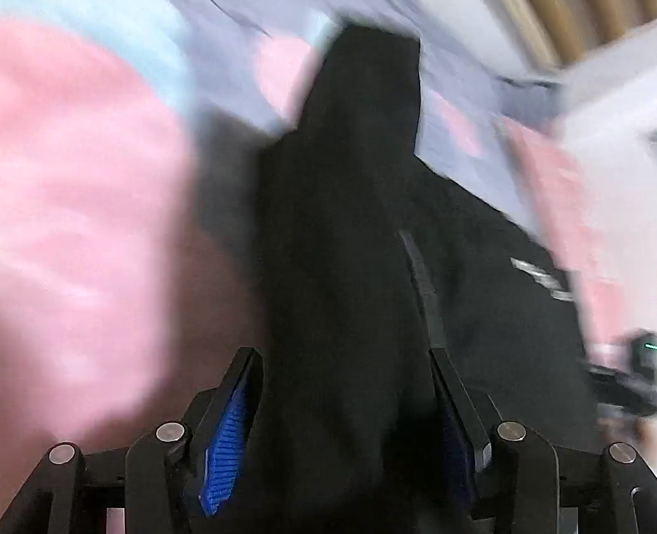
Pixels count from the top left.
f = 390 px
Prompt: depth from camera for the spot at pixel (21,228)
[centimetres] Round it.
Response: Around 12 cm.

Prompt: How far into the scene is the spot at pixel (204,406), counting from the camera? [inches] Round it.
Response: Around 4 in.

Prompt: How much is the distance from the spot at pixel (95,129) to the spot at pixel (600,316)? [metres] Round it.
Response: Around 0.96 m.

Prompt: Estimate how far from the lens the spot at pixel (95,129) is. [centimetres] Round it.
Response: Around 16 cm.

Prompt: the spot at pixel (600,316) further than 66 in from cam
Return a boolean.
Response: False

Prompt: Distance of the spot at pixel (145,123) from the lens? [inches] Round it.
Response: Around 7 in.

